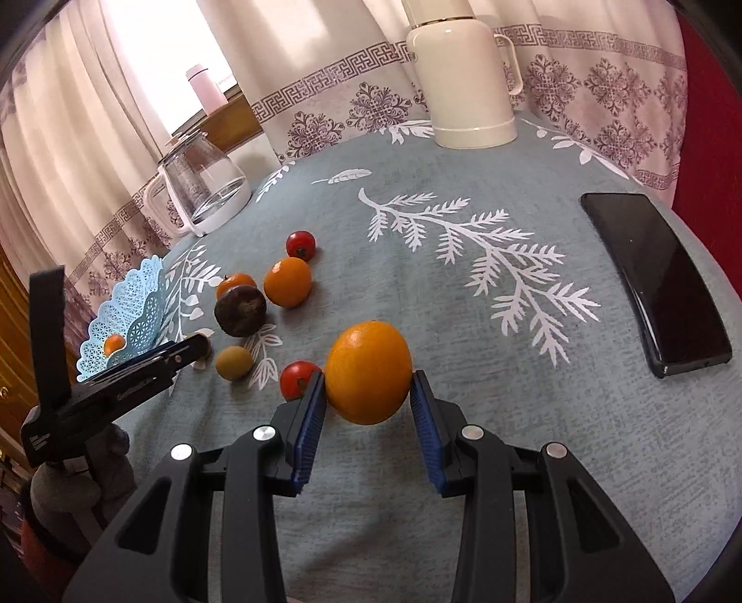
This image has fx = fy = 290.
The grey leaf-print tablecloth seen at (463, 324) lies at roughly 0.155 meters from the camera.
Side to side, the width of the orange is about 0.036 meters.
Between the orange seen at (368, 372) and the grey leaf-print tablecloth, the distance is 0.075 meters.
